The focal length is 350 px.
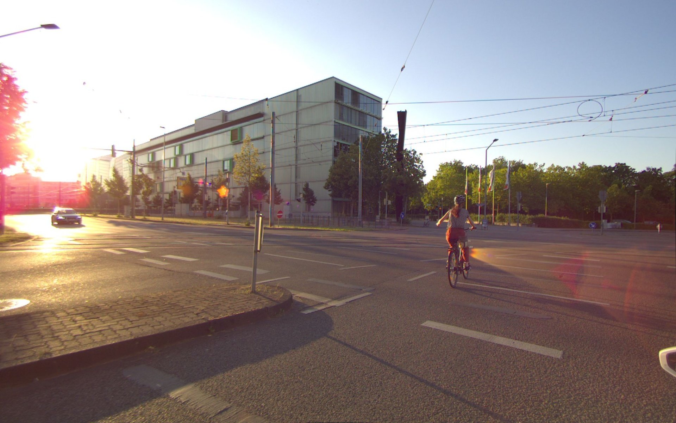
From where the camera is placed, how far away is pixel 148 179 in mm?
43330

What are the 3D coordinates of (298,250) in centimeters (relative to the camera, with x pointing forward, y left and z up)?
(1030, 125, -104)

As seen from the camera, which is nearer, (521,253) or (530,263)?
(530,263)

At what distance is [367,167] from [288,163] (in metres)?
25.9

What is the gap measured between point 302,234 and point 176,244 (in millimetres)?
5311

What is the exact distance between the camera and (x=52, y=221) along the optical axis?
97.5ft

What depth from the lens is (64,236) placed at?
14008 mm

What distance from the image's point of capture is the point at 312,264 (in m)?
8.14

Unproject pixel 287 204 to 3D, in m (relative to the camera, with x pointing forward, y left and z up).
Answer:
(74.11, 11.42, 1.97)

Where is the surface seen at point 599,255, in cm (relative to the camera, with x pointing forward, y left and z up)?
(978, -730, -112)

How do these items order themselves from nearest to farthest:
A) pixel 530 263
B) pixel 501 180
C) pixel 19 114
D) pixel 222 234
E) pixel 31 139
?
pixel 530 263 → pixel 222 234 → pixel 19 114 → pixel 31 139 → pixel 501 180

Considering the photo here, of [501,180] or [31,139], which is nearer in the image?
[31,139]

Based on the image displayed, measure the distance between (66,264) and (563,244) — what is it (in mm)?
14762

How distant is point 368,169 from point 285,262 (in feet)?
152

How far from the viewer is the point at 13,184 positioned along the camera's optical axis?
20666mm

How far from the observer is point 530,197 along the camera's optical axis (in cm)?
7180

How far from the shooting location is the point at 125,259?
8.44m

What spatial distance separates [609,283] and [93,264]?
10.6 m

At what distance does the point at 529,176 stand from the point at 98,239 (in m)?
75.1

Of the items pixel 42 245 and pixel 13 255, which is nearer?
pixel 13 255

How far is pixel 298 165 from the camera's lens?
7168cm

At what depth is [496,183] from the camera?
2728 inches

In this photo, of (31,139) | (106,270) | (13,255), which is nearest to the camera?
(106,270)
